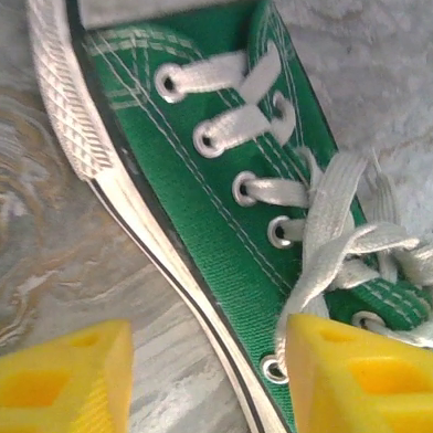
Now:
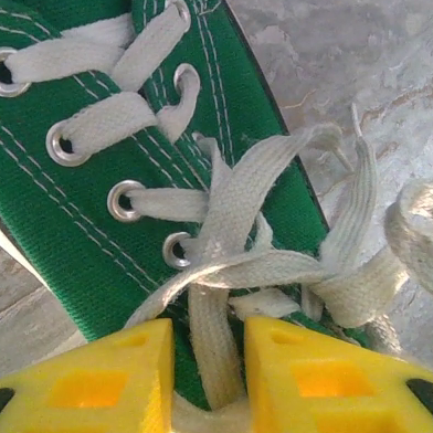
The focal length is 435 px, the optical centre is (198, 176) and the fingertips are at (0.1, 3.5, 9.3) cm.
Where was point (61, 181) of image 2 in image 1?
[201, 168]
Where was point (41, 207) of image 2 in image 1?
[189, 185]
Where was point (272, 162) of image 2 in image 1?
[354, 165]
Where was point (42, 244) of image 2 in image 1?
[187, 215]
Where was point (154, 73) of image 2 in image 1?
[265, 94]
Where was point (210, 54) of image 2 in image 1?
[291, 89]
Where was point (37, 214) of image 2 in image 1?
[185, 191]
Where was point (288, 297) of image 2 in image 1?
[369, 267]
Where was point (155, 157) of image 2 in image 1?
[269, 155]
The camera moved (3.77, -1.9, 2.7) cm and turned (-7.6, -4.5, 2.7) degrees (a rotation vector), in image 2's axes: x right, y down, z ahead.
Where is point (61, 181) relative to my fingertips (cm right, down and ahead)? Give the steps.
In image 1: (201, 168)
Lens distortion: small
Corrected for the turn = (201, 168) rotated by (7.6, 4.5, -2.7) degrees = (234, 109)
Shift in x = 234 - 61 = 173 px
Pixels from centre = 234 - 198 = 36 px
Depth = (focal length * move right - pixels from centre * move ahead) / shift = (435 * 3.77 - 36 * 2.7) / 173 = (1639.95 - 97.2) / 173 = 1542.75 / 173 = 8.9 cm
Right of the camera = (x - centre x) * depth / focal length = (61 - 198) * 8.9 / 435 = -2.8 cm
Down from the camera = (y - centre y) * depth / focal length = (181 - 176) * 8.9 / 435 = 0.1 cm
Offset = (right, down, depth) - fingertips = (-2.8, 0.1, 8.9) - (0.1, 3.5, 9.3) = (-2.9, -3.4, -0.4) cm
Would the fingertips close on that exact spot? no
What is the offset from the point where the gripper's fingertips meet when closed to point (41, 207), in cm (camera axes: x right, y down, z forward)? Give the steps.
In image 1: (189, 185)
Lens distortion: small
Corrected for the turn = (189, 185) rotated by (7.6, 4.5, -2.7) degrees = (222, 127)
Shift in x = 222 - 41 = 181 px
Pixels from centre = 222 - 198 = 24 px
Depth = (focal length * move right - pixels from centre * move ahead) / shift = (435 * 3.77 - 24 * 2.7) / 181 = (1639.95 - 64.8) / 181 = 1575.15 / 181 = 8.7 cm
Right of the camera = (x - centre x) * depth / focal length = (41 - 198) * 8.7 / 435 = -3.1 cm
Down from the camera = (y - centre y) * depth / focal length = (207 - 176) * 8.7 / 435 = 0.6 cm
Offset = (right, down, depth) - fingertips = (-3.1, 0.6, 8.7) - (0.1, 3.5, 9.3) = (-3.2, -2.9, -0.6) cm
Would the fingertips close on that exact spot? no
